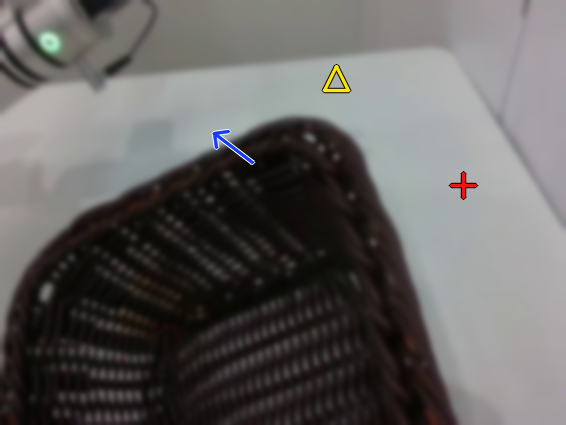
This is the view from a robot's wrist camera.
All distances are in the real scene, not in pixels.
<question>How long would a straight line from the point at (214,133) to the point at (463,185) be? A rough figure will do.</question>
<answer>27cm</answer>
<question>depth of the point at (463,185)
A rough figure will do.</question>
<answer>51cm</answer>
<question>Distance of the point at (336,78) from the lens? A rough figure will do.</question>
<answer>66cm</answer>
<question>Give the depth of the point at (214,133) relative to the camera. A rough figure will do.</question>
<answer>59cm</answer>
